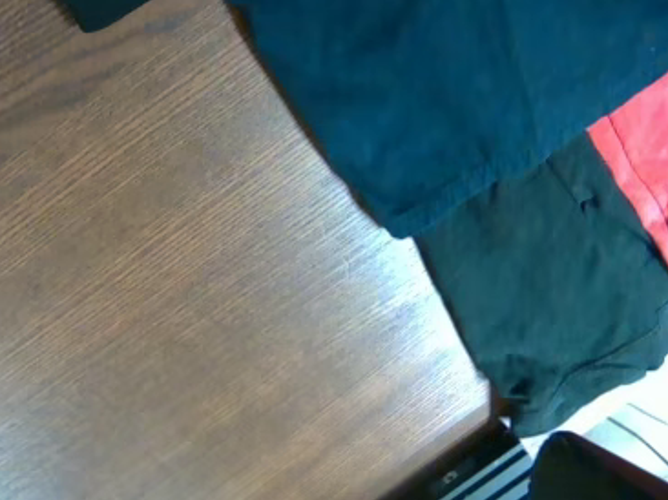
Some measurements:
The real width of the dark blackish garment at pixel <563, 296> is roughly 119 mm.
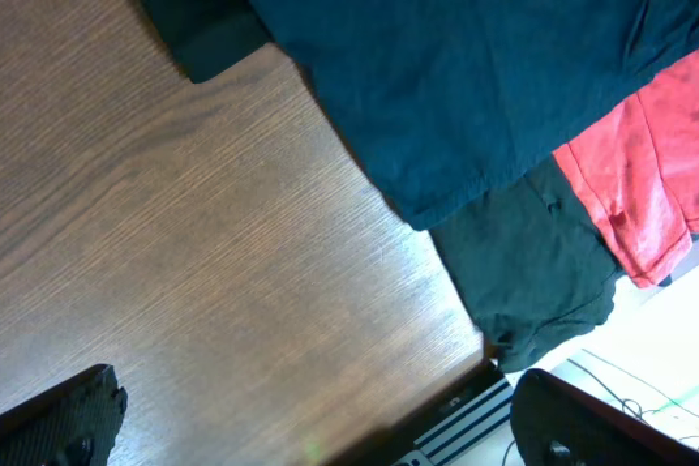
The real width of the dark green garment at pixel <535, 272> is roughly 120 mm.
